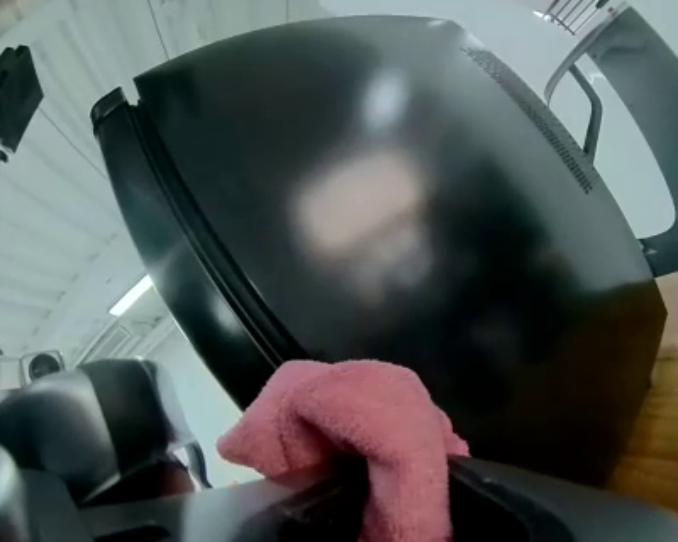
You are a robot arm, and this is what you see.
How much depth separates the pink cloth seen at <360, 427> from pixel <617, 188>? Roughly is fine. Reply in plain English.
Something like 64 centimetres.
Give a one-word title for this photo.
Wiping
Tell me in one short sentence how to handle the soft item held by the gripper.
Keep a firm grip on the cloth and press it lightly against the surface when wiping.
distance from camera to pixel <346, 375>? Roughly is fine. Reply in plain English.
9 centimetres or so.
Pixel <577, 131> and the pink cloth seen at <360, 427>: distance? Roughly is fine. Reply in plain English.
I get 144 centimetres.
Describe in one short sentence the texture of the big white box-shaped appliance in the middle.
The big box-shaped object in the middle is actually black, and its surface looks smooth and glossy.
